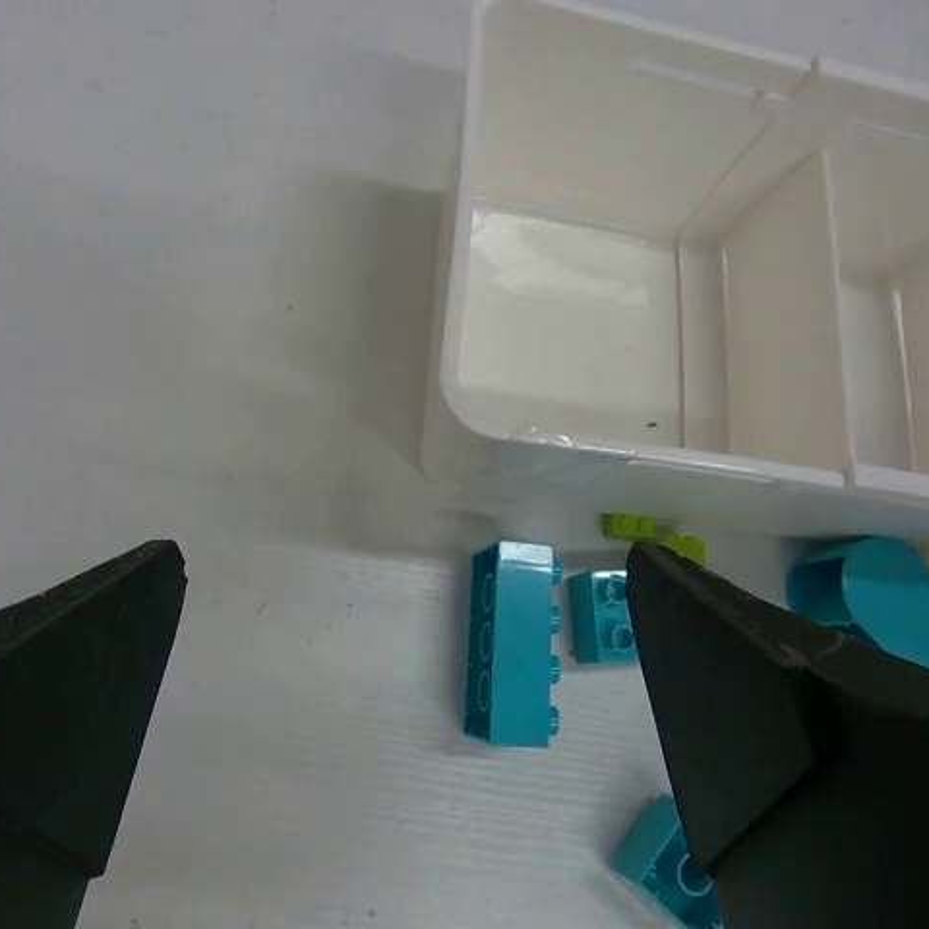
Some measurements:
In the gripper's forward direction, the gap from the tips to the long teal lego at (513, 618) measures 0.04 m.
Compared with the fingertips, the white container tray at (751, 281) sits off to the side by 0.13 m right.
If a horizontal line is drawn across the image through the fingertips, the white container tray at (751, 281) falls above it.
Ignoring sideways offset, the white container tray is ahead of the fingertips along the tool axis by 0.17 m.
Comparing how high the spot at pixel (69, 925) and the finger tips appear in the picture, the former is lower.
